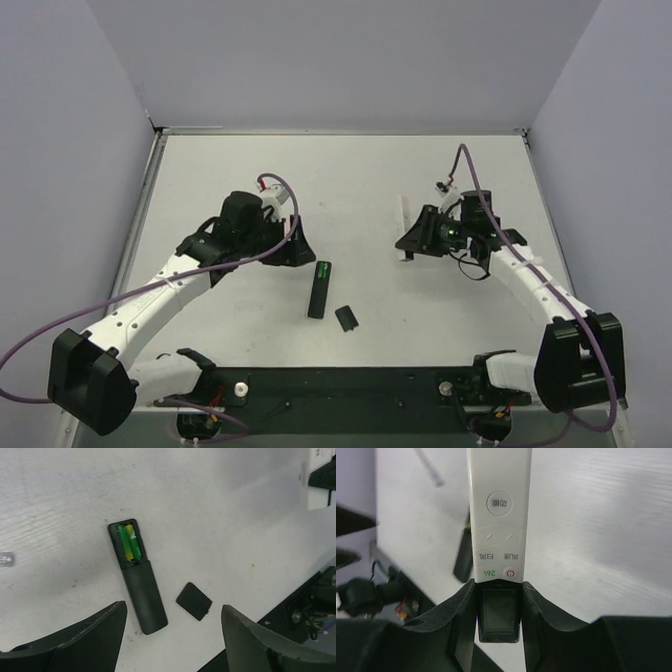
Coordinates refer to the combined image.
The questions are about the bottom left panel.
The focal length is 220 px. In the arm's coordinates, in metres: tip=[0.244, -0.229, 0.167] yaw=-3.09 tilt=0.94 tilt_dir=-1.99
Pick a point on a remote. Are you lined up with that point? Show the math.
Remote: pixel (140, 593)
Spot straight below the gripper: (113, 586)
Error right in the picture ~ 0.032 m
Error up in the picture ~ -0.010 m
Picture right, in the arm's axes = (cos(yaw), sin(yaw)) = (cos(-3.09), sin(-3.09)) = (-0.999, -0.052)
Picture up, in the arm's axes = (-sin(yaw), cos(yaw)) = (0.052, -0.999)
Move = error right * picture right + error up * picture up = 0.032 * (-0.999, -0.052) + (-0.010) * (0.052, -0.999) = (-0.032, 0.008) m
Target = tip + move = (0.244, -0.229) + (-0.032, 0.008) = (0.212, -0.221) m
Distance to move = sqrt((-0.032)**2 + 0.008**2) = 0.033 m
Lined up (within 0.02 m)? 0.033 >= 0.02, so no
